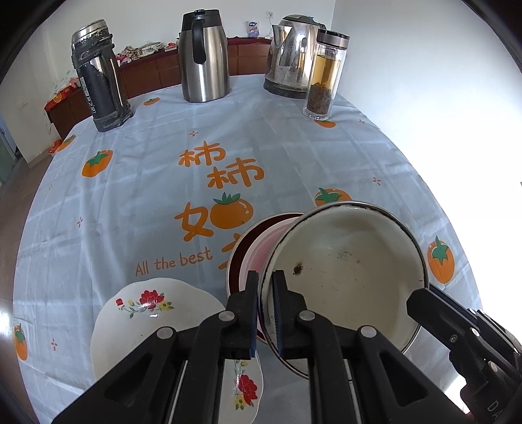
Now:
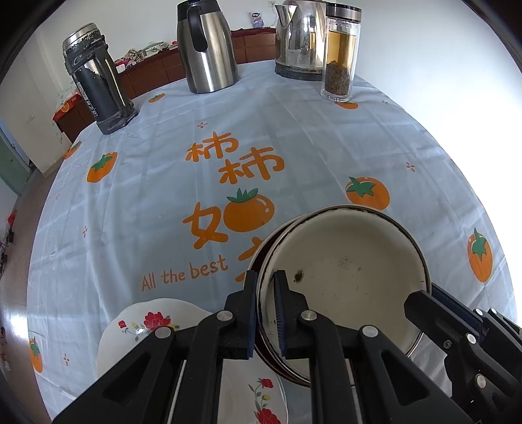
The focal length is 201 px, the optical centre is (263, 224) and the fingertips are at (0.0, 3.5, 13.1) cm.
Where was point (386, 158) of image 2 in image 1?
[354, 173]
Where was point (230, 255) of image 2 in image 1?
[215, 247]
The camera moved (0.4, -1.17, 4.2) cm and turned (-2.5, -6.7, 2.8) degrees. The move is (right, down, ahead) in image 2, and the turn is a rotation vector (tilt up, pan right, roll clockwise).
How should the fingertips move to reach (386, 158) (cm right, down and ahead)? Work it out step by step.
In image 1: (354, 173)
Lens distortion: too large to triangulate
Estimated depth ≈ 25.1 cm
Right of the camera ≈ 18.6 cm
Down from the camera ≈ -10.1 cm
Offset = (right, down, depth) − fingertips = (18.6, -10.1, 25.1) − (0.0, 3.5, 13.1) = (18.6, -13.6, 12.0) cm
Between the fingers? no
